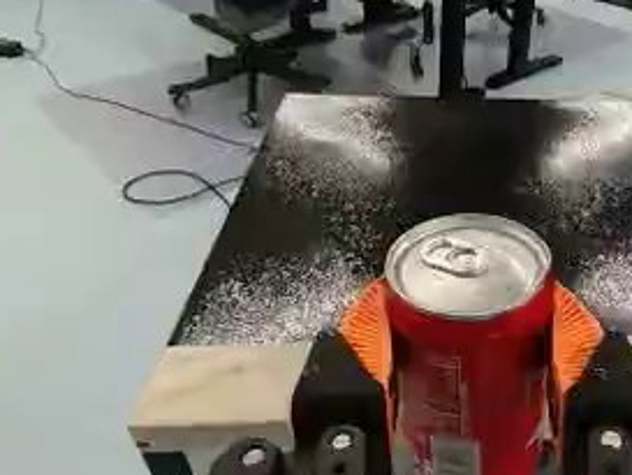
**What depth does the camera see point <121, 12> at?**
3.491 m

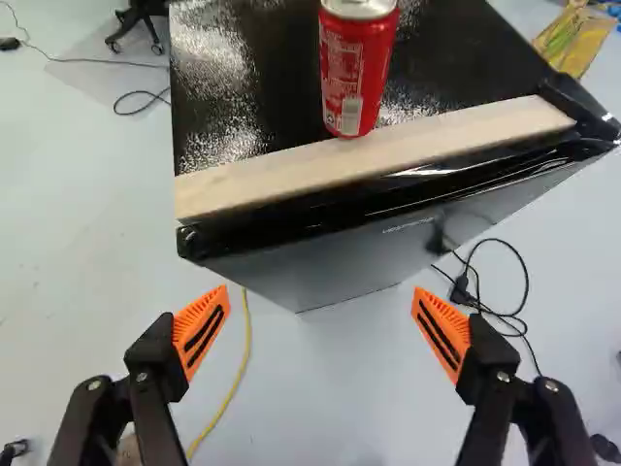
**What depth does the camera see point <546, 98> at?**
0.254 m

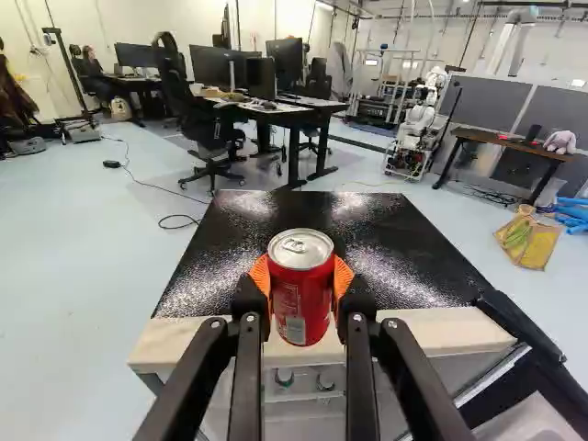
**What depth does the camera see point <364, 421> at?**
0.081 m

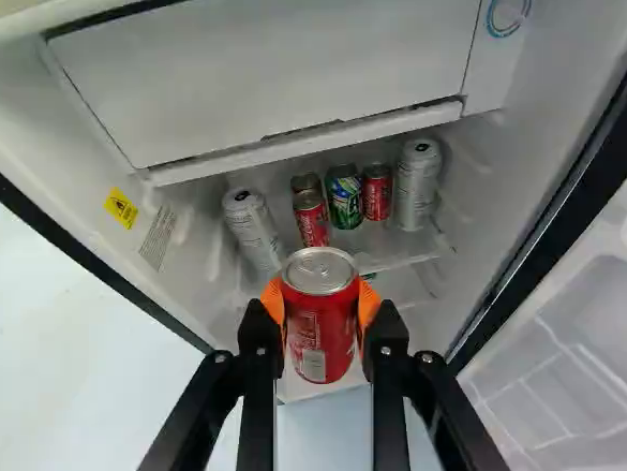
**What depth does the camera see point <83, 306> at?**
0.992 m

